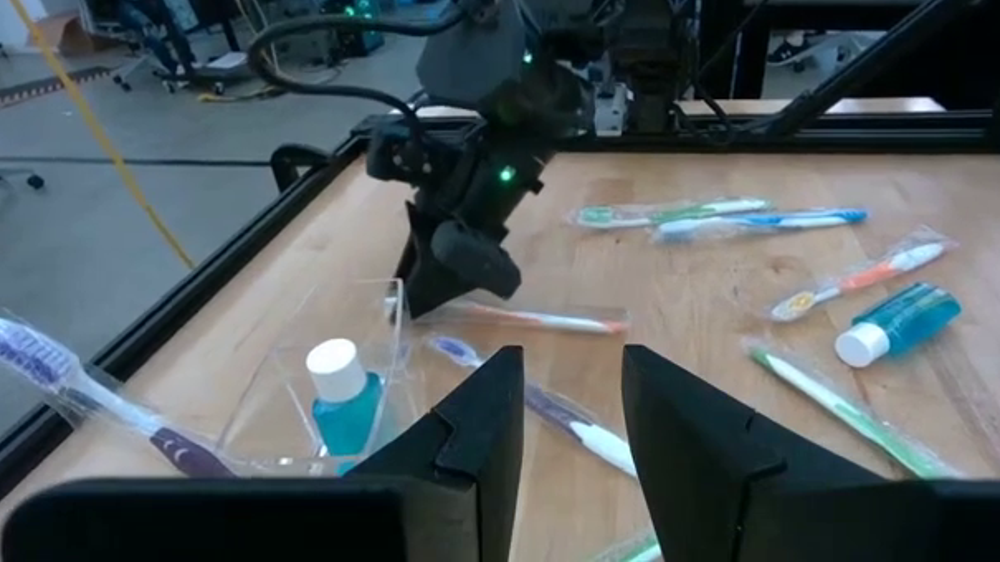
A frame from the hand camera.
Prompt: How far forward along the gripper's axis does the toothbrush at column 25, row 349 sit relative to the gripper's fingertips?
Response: 0.058 m

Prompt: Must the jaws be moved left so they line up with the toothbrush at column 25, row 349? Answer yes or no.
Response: yes

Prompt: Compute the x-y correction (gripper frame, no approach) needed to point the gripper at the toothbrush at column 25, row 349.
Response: left 0.173 m; down 0.029 m

